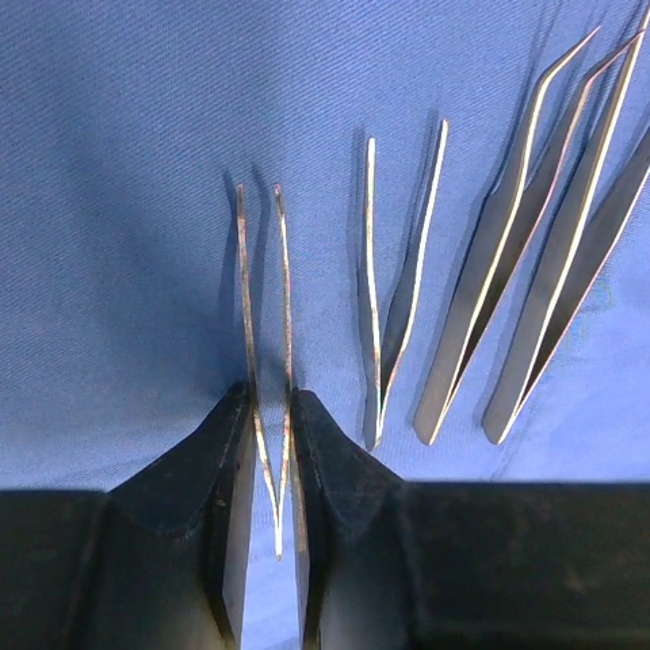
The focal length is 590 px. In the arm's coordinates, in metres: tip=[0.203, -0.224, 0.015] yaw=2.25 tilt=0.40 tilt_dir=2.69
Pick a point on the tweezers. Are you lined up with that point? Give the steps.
Tweezers: at (580, 243)
Where the gripper would land: (268, 398)
Offset right in the picture ≈ 0.083 m
Offset up in the picture ≈ 0.032 m
Picture right, in the arm's axes = (cos(yaw), sin(yaw)) = (cos(2.25), sin(2.25)) = (-0.628, 0.778)
Picture up, in the arm's axes = (-sin(yaw), cos(yaw)) = (-0.778, -0.628)
Move = offset right × picture right + offset up × picture up = 0.083 × (-0.628, 0.778) + 0.032 × (-0.778, -0.628) = (-0.077, 0.044) m
Goal = tip + move = (0.203, -0.224) + (-0.077, 0.044) = (0.126, -0.180) m
Length of the move = √((-0.077)² + 0.044²) = 0.089 m
Lined up (within 0.02 m)? 0.089 ≥ 0.02, so no
